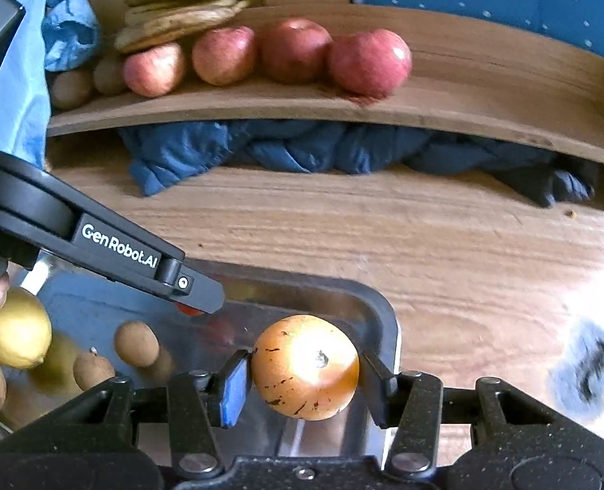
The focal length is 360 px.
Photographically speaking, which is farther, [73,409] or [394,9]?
[394,9]

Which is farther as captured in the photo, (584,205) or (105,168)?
(105,168)

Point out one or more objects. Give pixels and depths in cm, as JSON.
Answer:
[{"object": "wooden table", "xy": [470, 252], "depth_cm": 24.7}, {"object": "dark stain", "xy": [586, 373], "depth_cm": 16.8}, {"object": "wooden shelf", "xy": [470, 97], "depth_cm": 28.6}, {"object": "lemon", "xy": [17, 334], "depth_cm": 17.4}]

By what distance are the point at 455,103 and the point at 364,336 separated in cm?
21.6

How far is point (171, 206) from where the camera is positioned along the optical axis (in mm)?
308

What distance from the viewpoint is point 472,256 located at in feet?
0.804

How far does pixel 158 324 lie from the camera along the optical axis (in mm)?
219

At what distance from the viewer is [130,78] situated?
11.80 inches

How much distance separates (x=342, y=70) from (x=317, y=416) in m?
0.254

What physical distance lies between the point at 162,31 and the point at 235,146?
0.135m

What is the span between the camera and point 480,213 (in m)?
0.276

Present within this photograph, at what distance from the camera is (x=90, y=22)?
30.9 centimetres

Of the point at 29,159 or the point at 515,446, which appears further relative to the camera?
the point at 29,159

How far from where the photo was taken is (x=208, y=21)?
27.8cm

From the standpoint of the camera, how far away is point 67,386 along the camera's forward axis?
0.188 m

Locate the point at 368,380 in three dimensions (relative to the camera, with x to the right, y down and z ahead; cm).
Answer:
(2.3, 4.7, 11.7)

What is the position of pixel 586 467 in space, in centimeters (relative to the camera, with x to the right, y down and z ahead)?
(5.2, 3.9, 4.0)

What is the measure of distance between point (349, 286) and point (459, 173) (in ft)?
0.594
